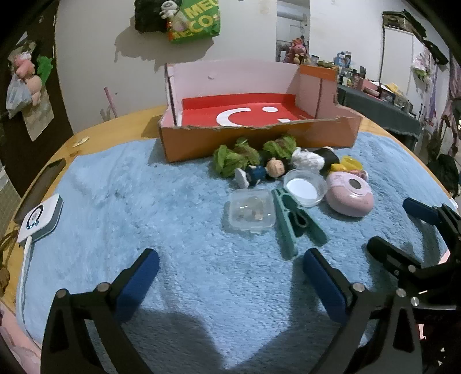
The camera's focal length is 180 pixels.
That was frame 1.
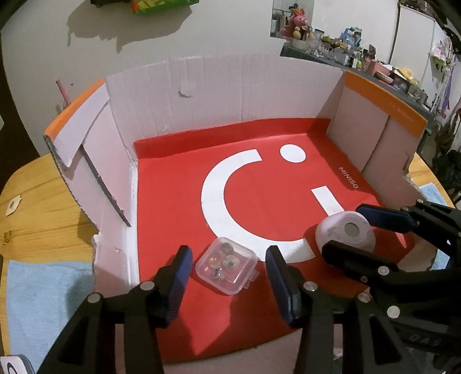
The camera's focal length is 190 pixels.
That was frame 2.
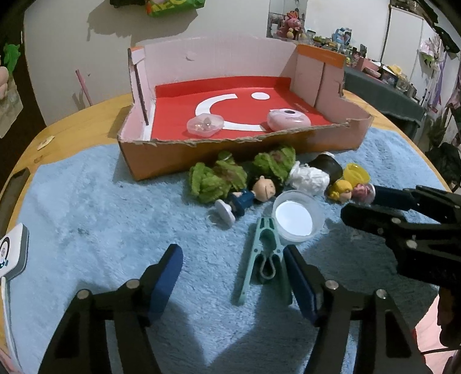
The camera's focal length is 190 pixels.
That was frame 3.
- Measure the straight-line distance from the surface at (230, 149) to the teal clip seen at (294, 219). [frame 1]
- 10.3 cm
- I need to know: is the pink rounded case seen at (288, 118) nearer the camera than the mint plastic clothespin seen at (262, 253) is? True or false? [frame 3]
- false
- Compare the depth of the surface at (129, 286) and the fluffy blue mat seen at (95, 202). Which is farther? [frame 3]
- the fluffy blue mat seen at (95, 202)
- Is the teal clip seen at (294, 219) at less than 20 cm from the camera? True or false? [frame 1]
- true
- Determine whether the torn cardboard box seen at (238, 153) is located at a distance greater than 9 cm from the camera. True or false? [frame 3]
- true
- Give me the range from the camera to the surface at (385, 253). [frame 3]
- 11.1 cm
